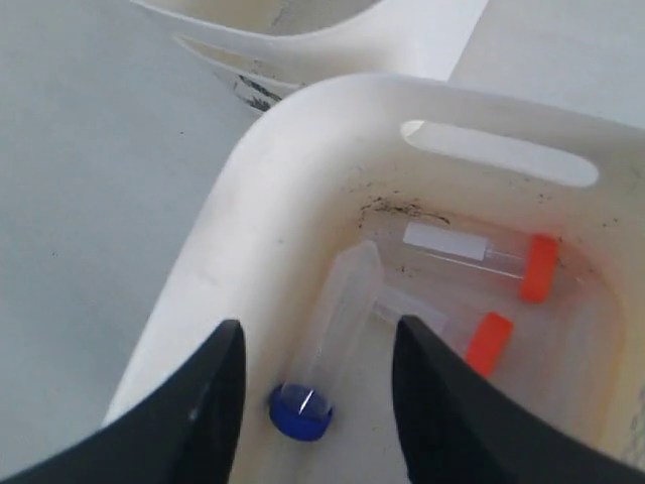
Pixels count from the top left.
**For someone standing opposite the camera and facing it, is the orange cap at (489, 342) to their right or left of the blue cap at (305, 426)?**
left

**To decrease the gap between the orange cap at (489, 342) and the blue cap at (305, 426) by moving only the orange cap at (489, 342), do I sweep it left or right in the image?**
left

